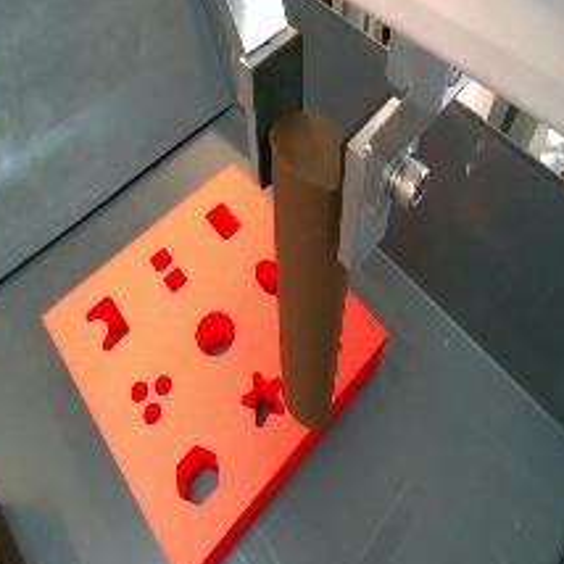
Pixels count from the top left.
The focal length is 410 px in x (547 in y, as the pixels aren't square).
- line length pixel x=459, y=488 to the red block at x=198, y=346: 25.5 cm
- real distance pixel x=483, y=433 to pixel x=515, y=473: 3.6 cm
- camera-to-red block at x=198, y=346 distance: 38.1 cm
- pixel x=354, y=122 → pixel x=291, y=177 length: 35.4 cm
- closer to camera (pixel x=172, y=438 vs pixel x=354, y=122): pixel x=172, y=438
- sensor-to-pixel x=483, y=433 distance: 38.3 cm
